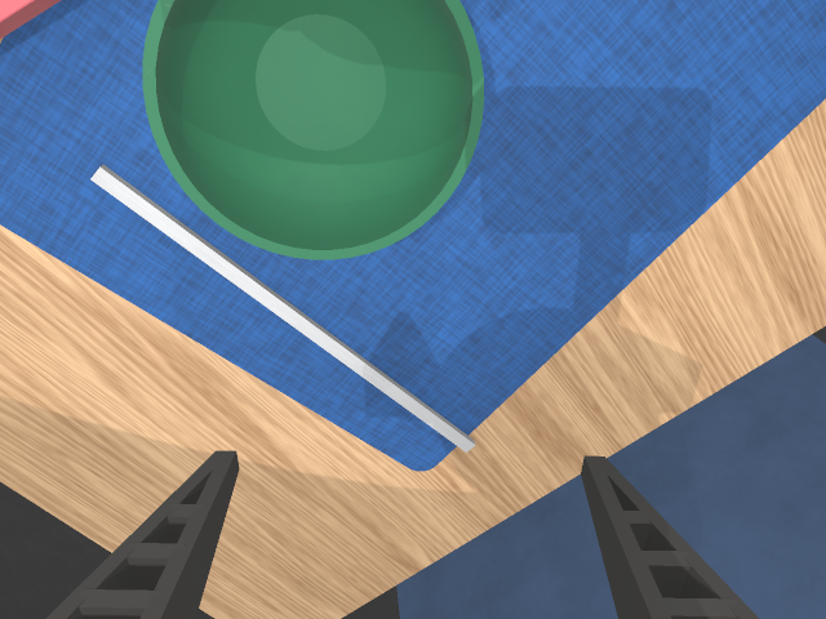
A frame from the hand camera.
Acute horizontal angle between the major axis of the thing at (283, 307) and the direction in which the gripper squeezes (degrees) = 44
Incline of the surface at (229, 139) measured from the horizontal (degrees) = 50
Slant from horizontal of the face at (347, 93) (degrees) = 0
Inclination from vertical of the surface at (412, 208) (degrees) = 7
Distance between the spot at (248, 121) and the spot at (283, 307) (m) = 0.10
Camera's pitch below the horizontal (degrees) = 62
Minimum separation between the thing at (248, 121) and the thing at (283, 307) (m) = 0.05
